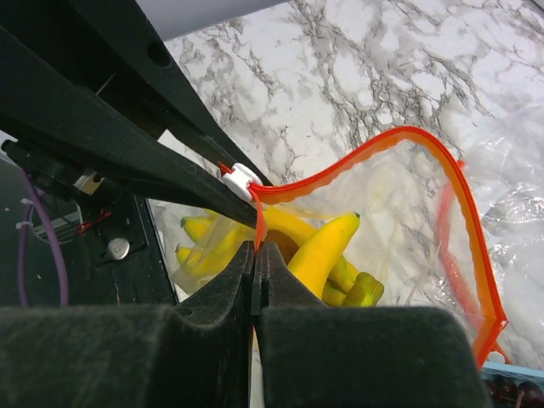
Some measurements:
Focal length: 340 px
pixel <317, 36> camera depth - 55.5 cm
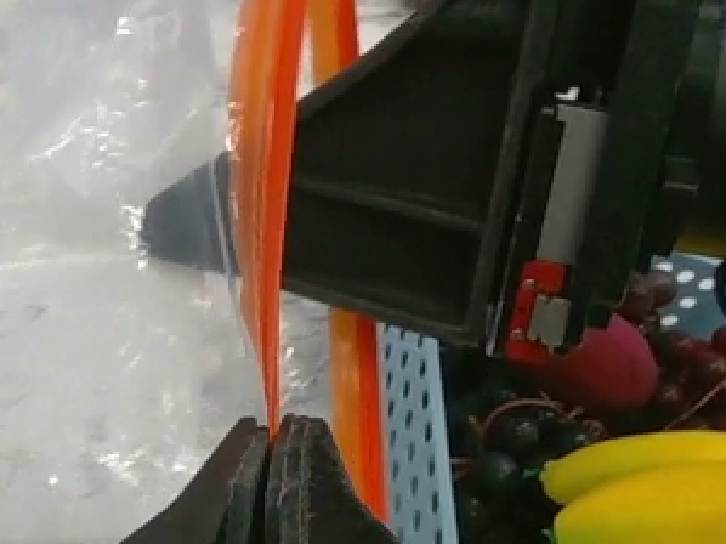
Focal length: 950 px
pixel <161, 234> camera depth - 21.9 cm
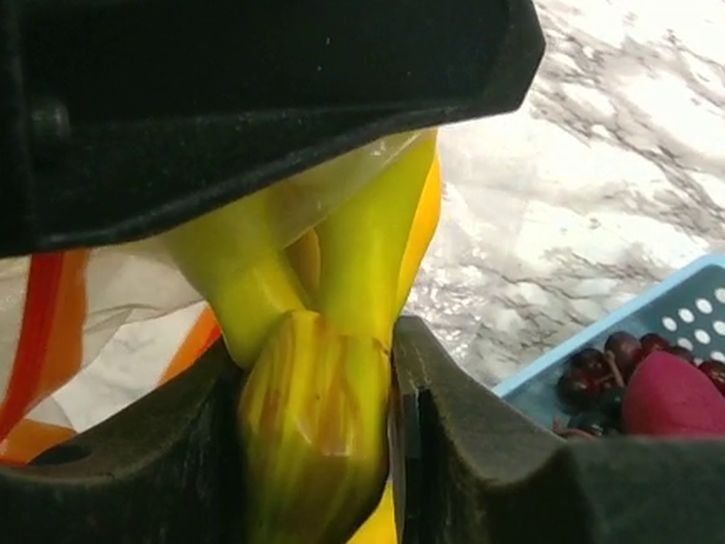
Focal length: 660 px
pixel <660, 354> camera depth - 29.6 cm
